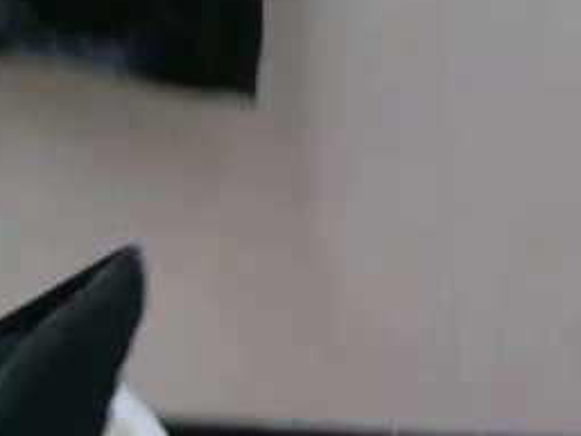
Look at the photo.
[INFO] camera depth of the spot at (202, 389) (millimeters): 649
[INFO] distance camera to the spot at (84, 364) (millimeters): 95
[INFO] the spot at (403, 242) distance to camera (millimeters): 568
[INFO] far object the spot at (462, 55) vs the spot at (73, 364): spot at (462, 55)
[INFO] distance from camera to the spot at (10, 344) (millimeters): 90
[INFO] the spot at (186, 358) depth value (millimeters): 642
